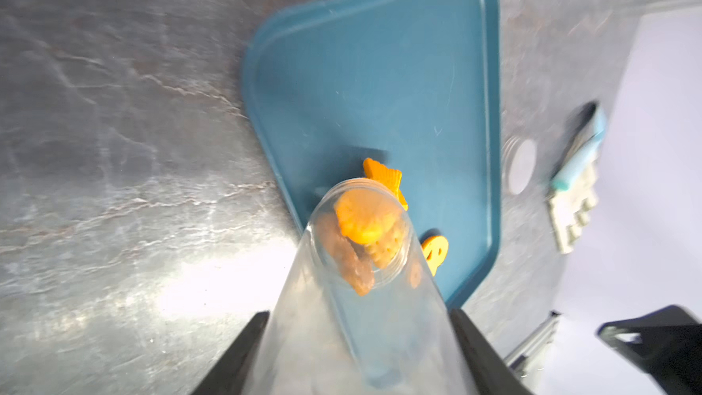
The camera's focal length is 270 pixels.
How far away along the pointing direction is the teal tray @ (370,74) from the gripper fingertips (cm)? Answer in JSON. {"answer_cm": 11.7}
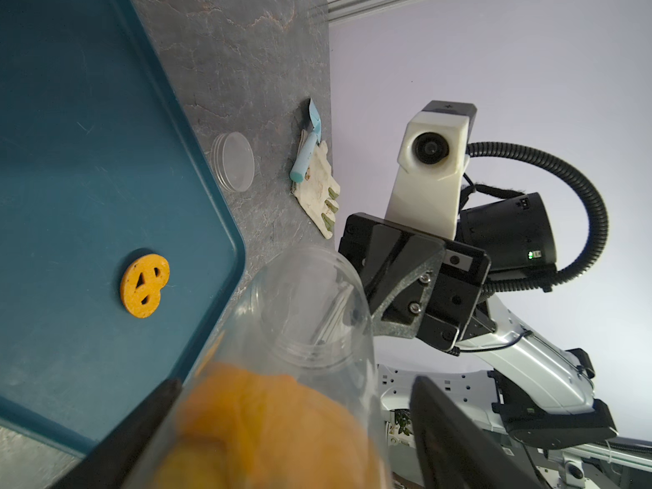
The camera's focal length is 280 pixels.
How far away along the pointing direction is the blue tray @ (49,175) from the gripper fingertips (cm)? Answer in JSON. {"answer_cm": 10.3}
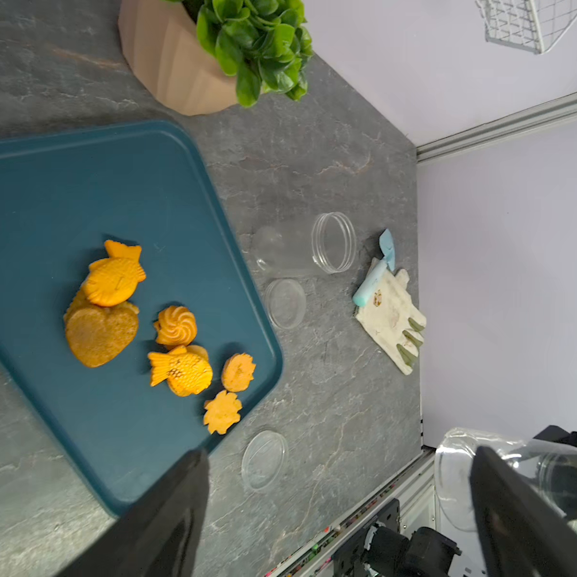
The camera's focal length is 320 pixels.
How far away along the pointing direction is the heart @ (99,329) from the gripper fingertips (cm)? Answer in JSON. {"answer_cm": 15.1}
